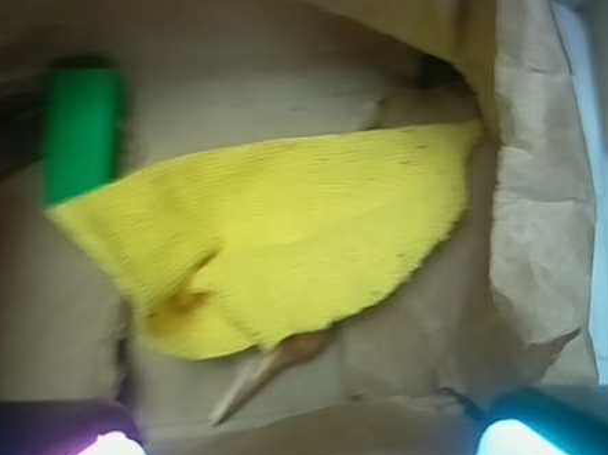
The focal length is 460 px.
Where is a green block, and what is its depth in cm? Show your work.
Position in the image: (82, 128)
Endpoints: (42, 131), (121, 135)
Size in the image = √((121 − 42)² + (135 − 131)²) = 79 px
Real size ≈ 3.5 cm
Distance from the camera = focal length × real size / size in the image = 460 × 3.5 / 79 = 20.4 cm
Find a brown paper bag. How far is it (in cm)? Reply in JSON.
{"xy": [525, 210], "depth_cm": 12.0}
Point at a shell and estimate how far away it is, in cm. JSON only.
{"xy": [268, 371], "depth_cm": 21.0}
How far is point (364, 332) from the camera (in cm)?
21.5
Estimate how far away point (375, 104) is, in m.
0.216
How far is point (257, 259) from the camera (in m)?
0.190
